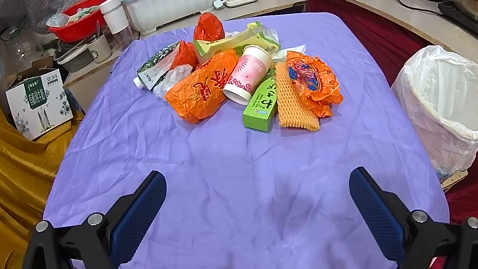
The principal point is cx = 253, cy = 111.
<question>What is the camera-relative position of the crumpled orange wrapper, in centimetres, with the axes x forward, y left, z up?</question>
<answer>(35.9, -9.5, 3.8)</answer>
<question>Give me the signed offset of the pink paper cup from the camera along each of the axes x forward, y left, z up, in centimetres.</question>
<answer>(35.4, 0.9, 4.8)</answer>
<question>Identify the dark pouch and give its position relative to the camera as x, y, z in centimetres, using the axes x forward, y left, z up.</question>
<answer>(45.0, 19.6, 11.2)</answer>
